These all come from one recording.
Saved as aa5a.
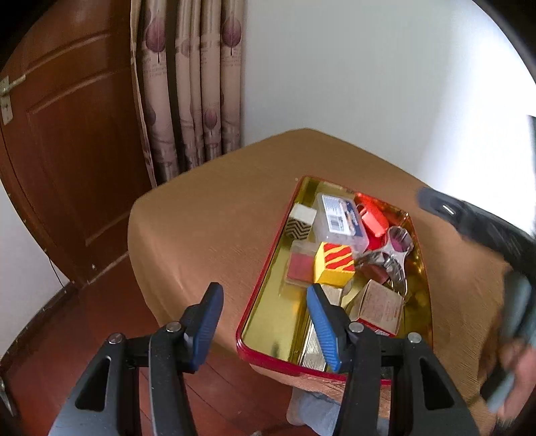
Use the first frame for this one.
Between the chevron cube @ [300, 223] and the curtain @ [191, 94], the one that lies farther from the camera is the curtain.
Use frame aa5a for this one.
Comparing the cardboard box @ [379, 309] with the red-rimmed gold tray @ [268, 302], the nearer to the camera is the cardboard box.
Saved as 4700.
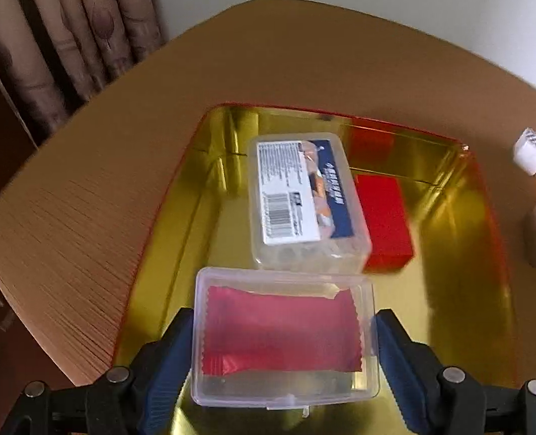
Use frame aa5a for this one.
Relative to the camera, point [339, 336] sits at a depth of 7.0 centimetres.
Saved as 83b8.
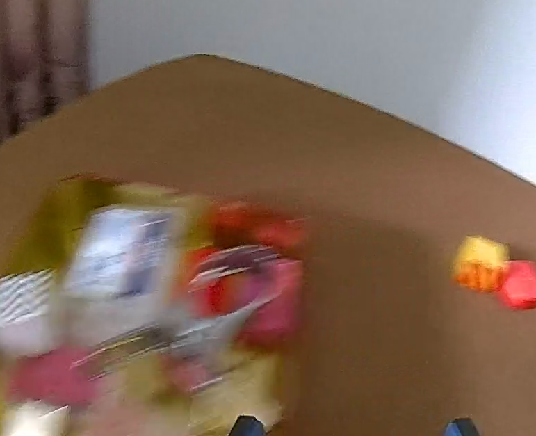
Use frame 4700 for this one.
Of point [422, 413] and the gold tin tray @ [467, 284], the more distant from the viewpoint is the gold tin tray @ [467, 284].
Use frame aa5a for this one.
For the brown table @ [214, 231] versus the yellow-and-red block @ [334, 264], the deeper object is the brown table.
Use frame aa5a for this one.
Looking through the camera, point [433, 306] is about 20.0 centimetres away.
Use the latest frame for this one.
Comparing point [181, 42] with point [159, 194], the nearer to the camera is point [159, 194].
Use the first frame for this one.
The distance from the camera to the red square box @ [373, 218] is 24.8 centimetres.
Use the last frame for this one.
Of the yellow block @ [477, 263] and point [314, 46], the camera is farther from point [314, 46].
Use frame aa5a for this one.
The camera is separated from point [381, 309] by 14.5 centimetres.
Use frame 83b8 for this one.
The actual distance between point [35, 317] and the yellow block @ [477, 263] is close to 30.2 centimetres.
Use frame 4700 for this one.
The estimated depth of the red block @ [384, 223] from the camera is 17.8 centimetres.
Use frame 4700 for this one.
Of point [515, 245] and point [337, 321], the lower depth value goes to point [337, 321].
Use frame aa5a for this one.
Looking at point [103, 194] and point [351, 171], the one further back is point [103, 194].
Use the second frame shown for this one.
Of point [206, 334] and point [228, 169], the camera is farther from point [228, 169].
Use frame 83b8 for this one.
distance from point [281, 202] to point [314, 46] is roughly 32.0 centimetres
